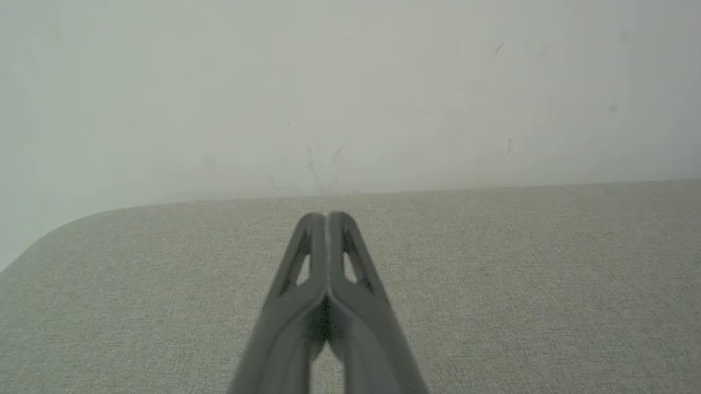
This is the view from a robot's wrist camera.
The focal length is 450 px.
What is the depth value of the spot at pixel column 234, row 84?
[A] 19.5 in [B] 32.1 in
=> A
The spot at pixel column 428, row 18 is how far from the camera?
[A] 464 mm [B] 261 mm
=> A
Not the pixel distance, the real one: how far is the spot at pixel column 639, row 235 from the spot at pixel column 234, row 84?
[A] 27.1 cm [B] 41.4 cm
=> B
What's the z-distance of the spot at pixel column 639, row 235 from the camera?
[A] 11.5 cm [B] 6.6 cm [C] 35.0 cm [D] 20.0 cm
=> C
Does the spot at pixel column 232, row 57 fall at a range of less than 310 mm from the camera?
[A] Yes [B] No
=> B
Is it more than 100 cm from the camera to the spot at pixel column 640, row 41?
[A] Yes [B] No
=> B
